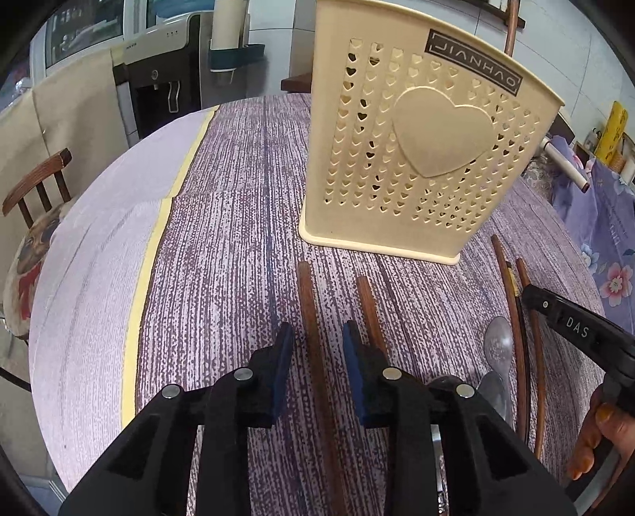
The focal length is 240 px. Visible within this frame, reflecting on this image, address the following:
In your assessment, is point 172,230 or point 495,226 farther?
point 495,226

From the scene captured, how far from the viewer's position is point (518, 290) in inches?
6.57

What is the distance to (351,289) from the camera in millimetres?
153

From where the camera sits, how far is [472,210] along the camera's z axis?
0.439 ft

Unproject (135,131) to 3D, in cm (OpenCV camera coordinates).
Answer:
(-65.4, -48.1, 58.5)

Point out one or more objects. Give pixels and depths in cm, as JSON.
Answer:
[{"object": "group", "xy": [516, 318], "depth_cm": 14.7}, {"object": "purple-and-white streaked cloth", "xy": [238, 191], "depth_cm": 19.4}, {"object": "dull metal spoon", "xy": [498, 345], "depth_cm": 12.4}, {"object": "long dark brown wooden chopstick", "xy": [314, 345], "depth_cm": 12.7}]

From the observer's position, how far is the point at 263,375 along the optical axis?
77 millimetres

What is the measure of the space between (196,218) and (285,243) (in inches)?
3.11

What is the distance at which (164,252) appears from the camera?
0.151m

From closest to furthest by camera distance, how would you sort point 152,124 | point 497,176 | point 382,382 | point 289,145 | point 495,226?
point 382,382, point 497,176, point 495,226, point 289,145, point 152,124

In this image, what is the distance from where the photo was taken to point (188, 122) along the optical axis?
300 millimetres

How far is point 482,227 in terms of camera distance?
0.693 ft

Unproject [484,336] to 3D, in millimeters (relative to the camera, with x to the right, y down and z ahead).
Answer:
(111, 47, 130)

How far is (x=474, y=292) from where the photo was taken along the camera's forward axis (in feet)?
0.532

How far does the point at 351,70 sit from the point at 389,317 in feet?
0.444

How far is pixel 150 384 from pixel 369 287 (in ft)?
0.479

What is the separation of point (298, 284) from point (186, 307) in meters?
0.071

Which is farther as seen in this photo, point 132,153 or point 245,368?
point 132,153
